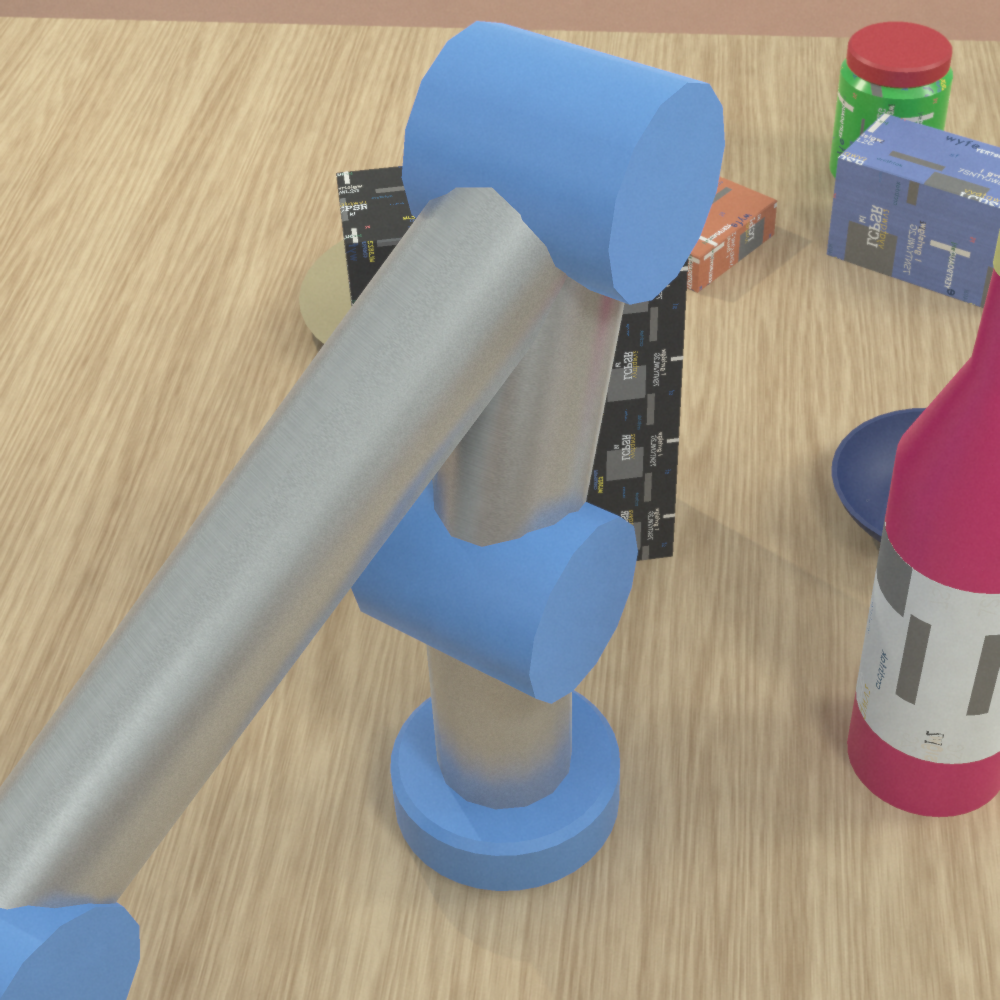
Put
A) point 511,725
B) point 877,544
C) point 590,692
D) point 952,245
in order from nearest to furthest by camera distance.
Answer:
point 511,725
point 590,692
point 877,544
point 952,245

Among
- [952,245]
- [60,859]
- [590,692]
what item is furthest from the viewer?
[952,245]

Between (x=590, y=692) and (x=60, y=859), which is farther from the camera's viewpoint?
(x=590, y=692)

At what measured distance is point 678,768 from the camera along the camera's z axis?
0.81 m

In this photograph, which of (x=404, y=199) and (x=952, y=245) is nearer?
(x=404, y=199)

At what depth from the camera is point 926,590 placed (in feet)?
2.26

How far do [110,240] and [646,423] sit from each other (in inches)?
19.17

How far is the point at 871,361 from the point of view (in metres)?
1.03

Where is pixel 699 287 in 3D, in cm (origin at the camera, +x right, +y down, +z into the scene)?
(13.0, -13.8, 108.6)

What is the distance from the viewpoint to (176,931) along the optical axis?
748 millimetres

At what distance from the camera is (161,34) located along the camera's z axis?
137.8cm

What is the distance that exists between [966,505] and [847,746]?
196 millimetres

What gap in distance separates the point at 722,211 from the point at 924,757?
1.542ft

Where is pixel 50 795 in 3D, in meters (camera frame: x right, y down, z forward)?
(-0.164, 0.108, 0.608)

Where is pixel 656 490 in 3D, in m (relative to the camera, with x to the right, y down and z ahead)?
(0.082, -0.005, 0.875)

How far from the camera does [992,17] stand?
2.66 metres

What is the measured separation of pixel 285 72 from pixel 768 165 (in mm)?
396

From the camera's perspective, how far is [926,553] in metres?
0.68

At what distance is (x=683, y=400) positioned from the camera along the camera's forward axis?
1009mm

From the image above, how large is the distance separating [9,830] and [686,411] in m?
0.52

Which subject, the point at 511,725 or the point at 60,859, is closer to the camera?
the point at 60,859

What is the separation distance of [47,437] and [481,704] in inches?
16.54

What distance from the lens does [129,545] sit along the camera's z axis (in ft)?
3.06
